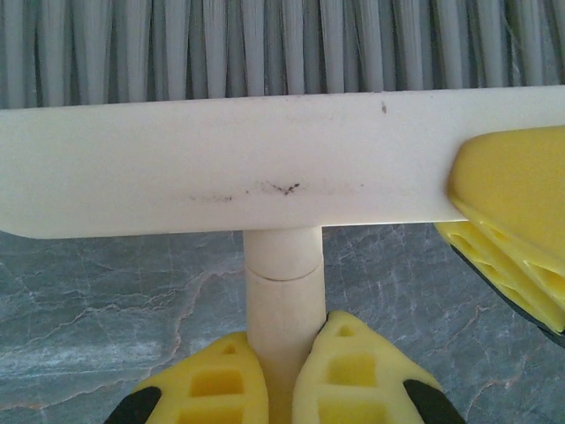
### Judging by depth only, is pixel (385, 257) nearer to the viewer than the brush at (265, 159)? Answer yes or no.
No.

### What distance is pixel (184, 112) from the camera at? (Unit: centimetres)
Approx. 7.0 cm.

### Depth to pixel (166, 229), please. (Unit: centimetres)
Approx. 7.2 cm.

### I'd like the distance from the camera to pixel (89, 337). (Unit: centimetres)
Approx. 15.5 cm.

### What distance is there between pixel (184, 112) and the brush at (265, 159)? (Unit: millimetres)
Approx. 19 mm.

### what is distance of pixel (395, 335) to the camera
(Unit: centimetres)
Approx. 23.2 cm.

